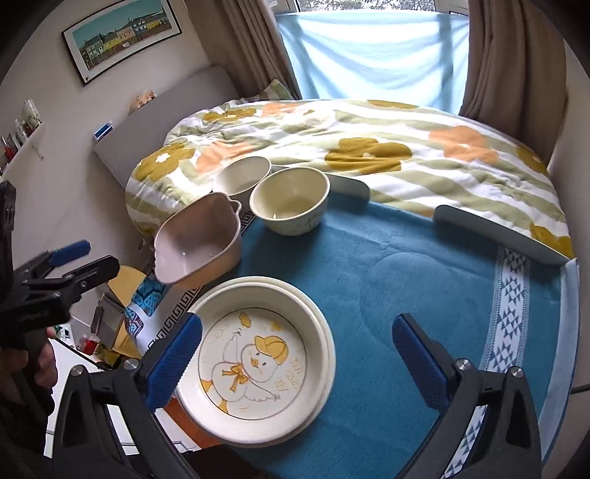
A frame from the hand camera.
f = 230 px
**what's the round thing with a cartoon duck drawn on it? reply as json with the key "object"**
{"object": "plate"}

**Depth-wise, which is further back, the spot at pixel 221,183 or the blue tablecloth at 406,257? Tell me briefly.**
Probably the spot at pixel 221,183.

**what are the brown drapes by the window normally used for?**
they're used to block out light and give privacy.

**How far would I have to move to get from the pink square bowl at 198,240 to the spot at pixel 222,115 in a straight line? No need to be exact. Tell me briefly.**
roughly 43 in

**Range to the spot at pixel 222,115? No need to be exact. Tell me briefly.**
Depth: 44 in.

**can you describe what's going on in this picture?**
it's a bedroom with a bed under a floral cover, and in front of it is a surface covered with a blue cloth holding some bowls and plates. dark gripper jaws with blue pads reach in from the bottom, and another gripper is visible on the left. there's a framed picture on the wall and a window with curtains at the back.

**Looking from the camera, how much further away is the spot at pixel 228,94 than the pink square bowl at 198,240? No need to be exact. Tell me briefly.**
37 in farther.

